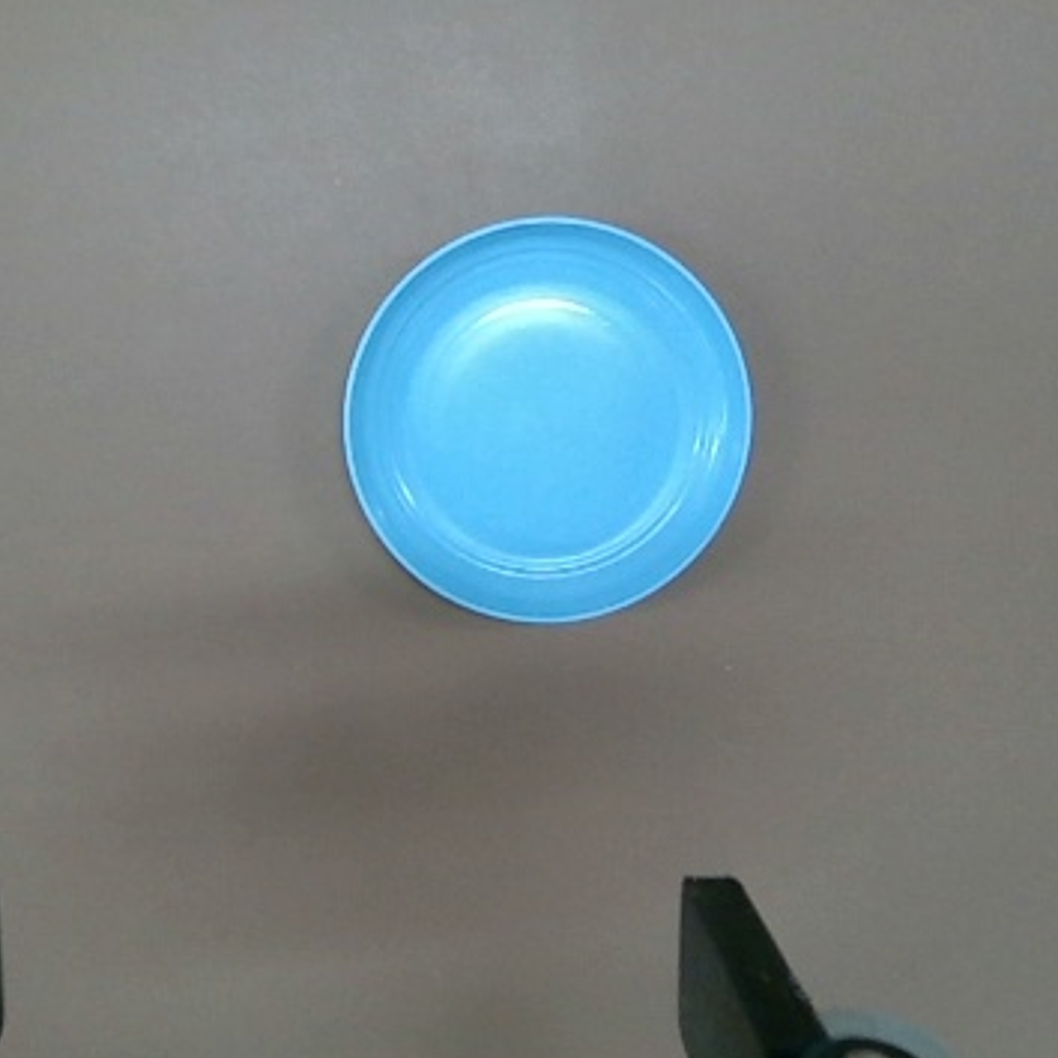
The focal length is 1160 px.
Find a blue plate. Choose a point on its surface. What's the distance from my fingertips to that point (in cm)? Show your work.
Where the fingertips would meet: pixel (343, 902), depth: about 16.4 cm
Blue plate: pixel (548, 390), depth: about 57.7 cm
Forward = object depth - fingertip depth = 57.7 - 16.4 = 41.3 cm
Right of the fingertips: about 7.6 cm
Down from the fingertips: about -9.9 cm
Total distance = sqrt(forward^2 + right^2 + down^2) = sqrt(41.3^2 + 7.6^2 + (-9.9)^2) = 43.1 cm
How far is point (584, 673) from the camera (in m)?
0.602
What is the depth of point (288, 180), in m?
0.570
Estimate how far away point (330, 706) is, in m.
0.604
